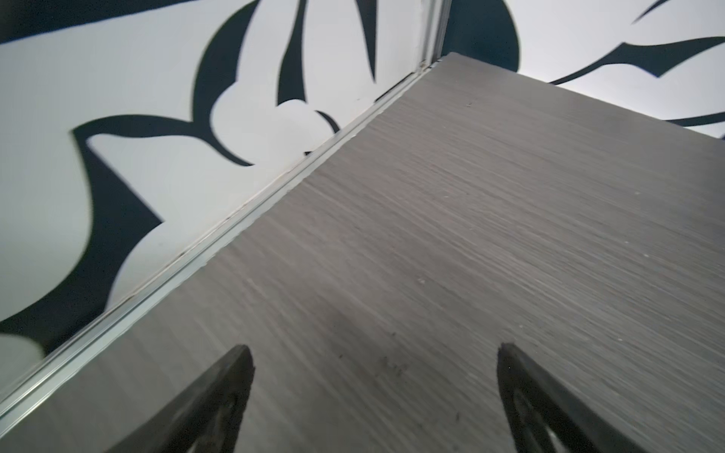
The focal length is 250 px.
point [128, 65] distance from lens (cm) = 17
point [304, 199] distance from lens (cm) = 24
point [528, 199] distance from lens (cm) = 24
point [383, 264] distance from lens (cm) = 20
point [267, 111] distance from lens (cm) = 27
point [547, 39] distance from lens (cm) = 37
